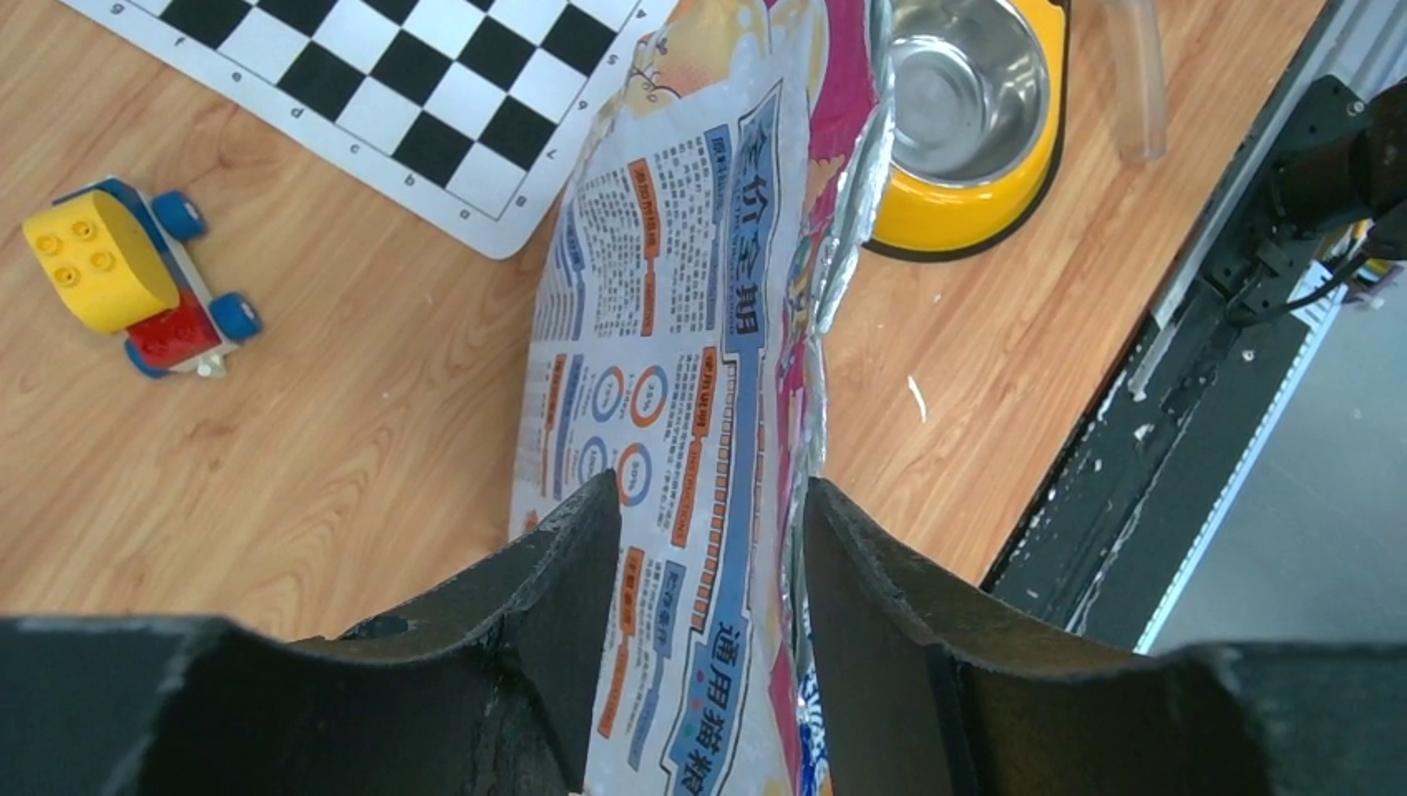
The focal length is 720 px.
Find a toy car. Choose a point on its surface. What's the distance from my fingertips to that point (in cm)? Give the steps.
Where the fingertips would meet: pixel (709, 489), depth ~ 14.9 cm
Toy car: pixel (105, 239), depth ~ 33.3 cm
Forward = object depth - fingertip depth = 33.3 - 14.9 = 18.4 cm
Right of the fingertips ~ -28.5 cm
Down from the fingertips ~ -9.5 cm
Total distance = sqrt(forward**2 + right**2 + down**2) = sqrt(18.4**2 + (-28.5)**2 + (-9.5)**2) = 35.2 cm
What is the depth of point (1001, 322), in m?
0.507
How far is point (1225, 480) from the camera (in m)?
0.532
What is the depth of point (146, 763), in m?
0.030
